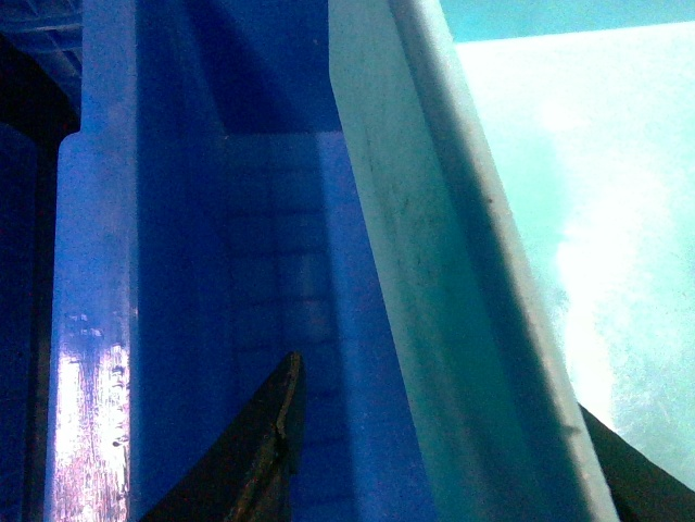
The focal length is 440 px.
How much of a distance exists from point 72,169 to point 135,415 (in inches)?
2.96

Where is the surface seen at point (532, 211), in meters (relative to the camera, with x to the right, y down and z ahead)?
(0.068, -0.023, 0.172)

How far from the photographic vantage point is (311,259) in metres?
0.29

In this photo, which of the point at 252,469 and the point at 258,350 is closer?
the point at 252,469

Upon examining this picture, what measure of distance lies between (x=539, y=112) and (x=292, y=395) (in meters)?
0.16

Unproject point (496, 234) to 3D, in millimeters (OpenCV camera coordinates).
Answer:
(18, -5, 58)

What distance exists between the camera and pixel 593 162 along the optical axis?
18.1cm

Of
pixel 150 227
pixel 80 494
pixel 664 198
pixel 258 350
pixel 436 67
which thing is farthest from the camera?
pixel 258 350

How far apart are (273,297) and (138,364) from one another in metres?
0.17

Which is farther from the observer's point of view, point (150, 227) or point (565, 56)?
point (565, 56)

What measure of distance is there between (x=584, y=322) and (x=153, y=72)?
182 millimetres

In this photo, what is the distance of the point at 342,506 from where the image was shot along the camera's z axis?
0.821ft

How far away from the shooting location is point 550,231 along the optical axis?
0.17m

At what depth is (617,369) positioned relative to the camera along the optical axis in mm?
162

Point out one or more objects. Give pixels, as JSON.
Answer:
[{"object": "wall", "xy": [456, 326]}]

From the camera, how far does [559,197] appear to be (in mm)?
176

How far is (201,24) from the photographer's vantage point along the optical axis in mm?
211

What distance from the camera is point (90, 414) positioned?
4.27 inches
